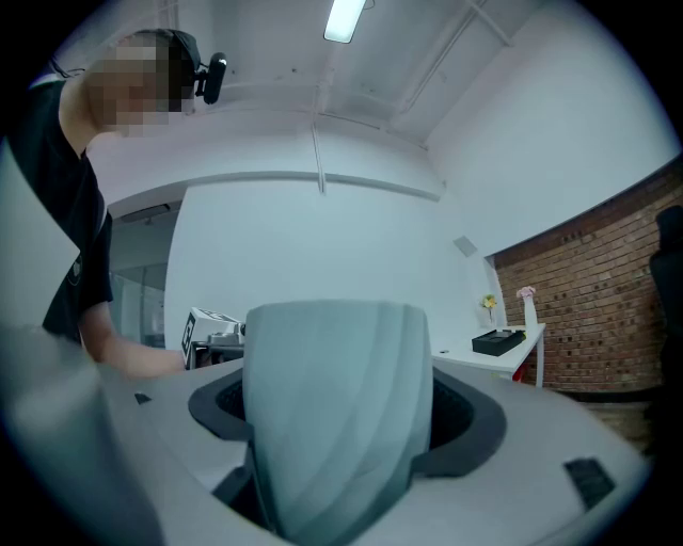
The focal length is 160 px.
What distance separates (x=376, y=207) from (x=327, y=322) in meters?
1.282

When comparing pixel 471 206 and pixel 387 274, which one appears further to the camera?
pixel 471 206

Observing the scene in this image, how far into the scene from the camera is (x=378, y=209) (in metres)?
1.191

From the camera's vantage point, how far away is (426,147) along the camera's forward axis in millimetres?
1569

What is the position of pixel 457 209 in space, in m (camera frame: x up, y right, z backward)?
(0.655, 1.144, -1.340)

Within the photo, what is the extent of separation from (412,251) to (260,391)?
1.270 meters

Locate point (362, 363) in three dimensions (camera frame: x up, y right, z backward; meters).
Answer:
(-0.036, 0.008, -0.061)

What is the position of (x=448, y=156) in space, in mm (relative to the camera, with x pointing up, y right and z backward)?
(1294, 1153, -1321)

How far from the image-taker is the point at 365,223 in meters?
1.122

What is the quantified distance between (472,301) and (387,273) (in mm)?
916

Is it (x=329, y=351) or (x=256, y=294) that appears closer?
(x=329, y=351)

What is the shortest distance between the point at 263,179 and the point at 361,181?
0.763m

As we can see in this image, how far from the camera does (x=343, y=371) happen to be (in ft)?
0.195

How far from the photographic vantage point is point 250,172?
94.1 centimetres

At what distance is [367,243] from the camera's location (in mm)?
1080

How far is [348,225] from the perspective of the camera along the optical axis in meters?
1.080

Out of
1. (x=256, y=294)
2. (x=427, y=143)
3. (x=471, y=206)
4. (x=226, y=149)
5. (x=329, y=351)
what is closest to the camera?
(x=329, y=351)

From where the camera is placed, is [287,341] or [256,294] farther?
[256,294]

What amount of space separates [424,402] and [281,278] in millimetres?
904

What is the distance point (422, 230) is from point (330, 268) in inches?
34.12

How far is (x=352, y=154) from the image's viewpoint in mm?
1232

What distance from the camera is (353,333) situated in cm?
6.4

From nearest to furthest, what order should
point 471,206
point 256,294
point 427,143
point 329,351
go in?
1. point 329,351
2. point 256,294
3. point 471,206
4. point 427,143
